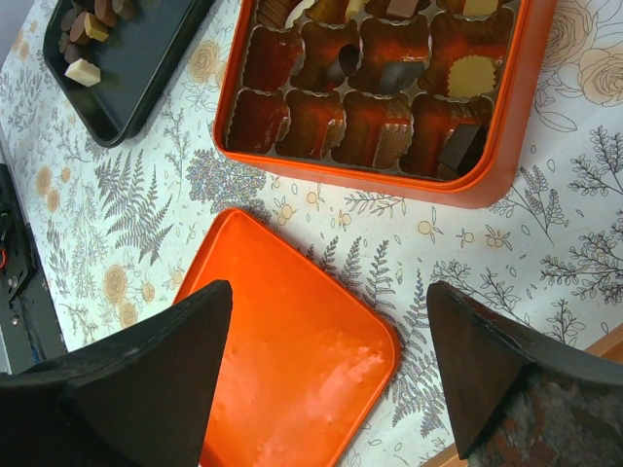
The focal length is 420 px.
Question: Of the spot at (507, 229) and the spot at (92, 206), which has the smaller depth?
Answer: spot at (507, 229)

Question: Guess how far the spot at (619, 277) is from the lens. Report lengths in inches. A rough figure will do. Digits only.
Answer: 8

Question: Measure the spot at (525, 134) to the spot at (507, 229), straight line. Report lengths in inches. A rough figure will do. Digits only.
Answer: 2

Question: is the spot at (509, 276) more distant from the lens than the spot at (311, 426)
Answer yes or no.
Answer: no

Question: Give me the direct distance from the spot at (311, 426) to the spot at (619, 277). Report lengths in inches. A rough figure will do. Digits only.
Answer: 8

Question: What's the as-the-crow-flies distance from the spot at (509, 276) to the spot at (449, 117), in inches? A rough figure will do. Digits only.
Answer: 4

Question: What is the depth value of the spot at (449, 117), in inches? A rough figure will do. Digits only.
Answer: 9

